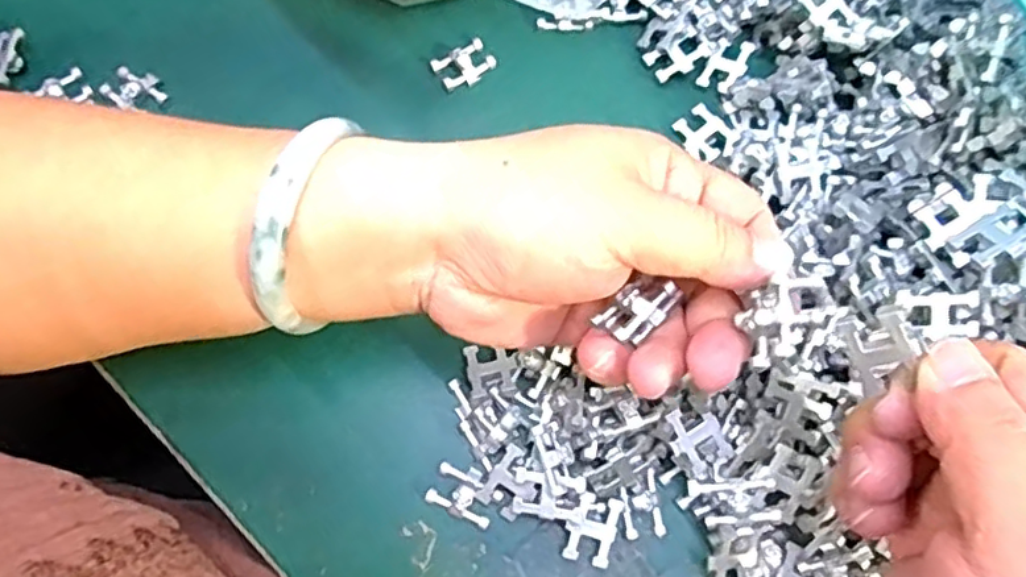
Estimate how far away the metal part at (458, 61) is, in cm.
31.9
